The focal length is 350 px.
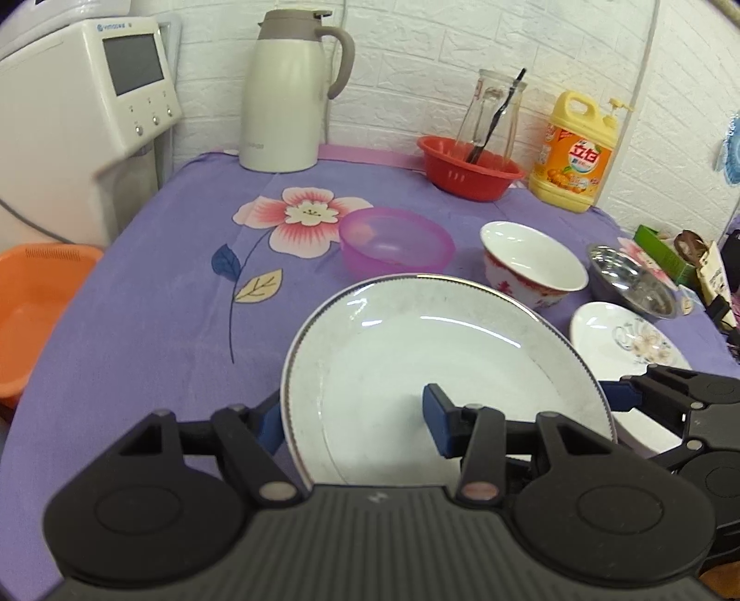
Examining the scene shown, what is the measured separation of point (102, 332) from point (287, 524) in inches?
9.80

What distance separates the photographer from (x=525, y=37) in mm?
460

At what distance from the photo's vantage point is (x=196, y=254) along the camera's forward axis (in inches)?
11.40

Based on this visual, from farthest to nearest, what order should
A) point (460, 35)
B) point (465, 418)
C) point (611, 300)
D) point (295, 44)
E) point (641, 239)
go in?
point (641, 239) → point (460, 35) → point (295, 44) → point (611, 300) → point (465, 418)

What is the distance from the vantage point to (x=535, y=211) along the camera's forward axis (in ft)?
1.755

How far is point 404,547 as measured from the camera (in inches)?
1.81

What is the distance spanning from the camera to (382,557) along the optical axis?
43 millimetres

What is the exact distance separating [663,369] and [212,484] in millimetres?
223

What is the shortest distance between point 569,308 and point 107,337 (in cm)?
43.0

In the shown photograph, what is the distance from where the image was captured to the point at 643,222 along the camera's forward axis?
2.548 ft

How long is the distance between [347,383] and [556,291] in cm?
19.8

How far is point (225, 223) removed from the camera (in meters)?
0.336

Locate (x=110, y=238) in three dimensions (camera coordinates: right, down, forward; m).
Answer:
(-0.416, -0.105, 0.399)

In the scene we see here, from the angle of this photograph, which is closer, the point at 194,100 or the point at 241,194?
the point at 241,194

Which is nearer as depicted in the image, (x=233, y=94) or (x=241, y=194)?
(x=241, y=194)

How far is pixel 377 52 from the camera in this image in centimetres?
47.8

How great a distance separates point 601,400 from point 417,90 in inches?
22.91

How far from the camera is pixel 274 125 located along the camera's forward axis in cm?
42.5

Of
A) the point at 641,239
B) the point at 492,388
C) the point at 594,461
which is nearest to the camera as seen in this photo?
the point at 594,461

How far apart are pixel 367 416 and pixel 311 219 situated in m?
0.271

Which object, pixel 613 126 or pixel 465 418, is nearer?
pixel 465 418

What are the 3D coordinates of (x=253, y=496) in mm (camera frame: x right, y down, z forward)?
(-25, 37, 57)

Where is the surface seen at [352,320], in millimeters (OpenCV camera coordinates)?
(-15, 7, 177)
